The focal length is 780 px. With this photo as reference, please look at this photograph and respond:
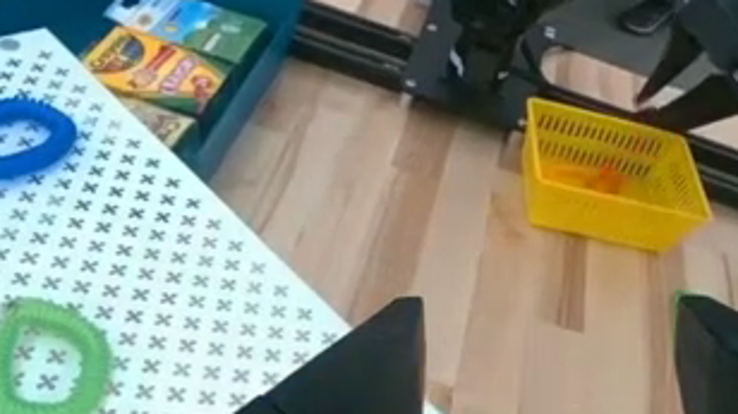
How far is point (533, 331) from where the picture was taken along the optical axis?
0.553 m

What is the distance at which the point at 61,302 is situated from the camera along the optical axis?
33.4 centimetres

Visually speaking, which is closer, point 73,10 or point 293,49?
point 73,10

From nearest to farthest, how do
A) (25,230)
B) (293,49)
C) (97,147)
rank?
(25,230)
(97,147)
(293,49)

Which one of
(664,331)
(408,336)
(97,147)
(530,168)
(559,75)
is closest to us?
(408,336)

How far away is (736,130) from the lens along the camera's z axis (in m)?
0.825

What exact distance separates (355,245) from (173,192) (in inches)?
8.29

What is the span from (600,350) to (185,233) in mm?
323

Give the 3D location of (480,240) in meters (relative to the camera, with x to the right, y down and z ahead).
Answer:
(0.089, 0.026, 0.610)

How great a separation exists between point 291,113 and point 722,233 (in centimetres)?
40.7

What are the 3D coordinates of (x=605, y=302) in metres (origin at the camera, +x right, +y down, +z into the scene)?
(0.185, 0.075, 0.590)

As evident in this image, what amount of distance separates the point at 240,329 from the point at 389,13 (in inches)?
21.96

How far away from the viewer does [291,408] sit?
0.073m

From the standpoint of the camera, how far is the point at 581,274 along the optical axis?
606 millimetres

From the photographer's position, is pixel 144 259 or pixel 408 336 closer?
pixel 408 336

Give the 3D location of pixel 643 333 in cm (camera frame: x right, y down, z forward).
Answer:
(21.1, 9.8, 57.3)

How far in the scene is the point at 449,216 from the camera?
24.53 inches

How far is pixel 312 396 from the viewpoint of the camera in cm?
7.5

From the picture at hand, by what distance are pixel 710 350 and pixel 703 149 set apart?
72.9 centimetres

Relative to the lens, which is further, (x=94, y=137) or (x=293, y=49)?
(x=293, y=49)

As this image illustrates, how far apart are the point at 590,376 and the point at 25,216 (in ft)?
1.208

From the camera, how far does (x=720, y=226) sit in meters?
0.692

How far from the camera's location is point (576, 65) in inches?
33.05
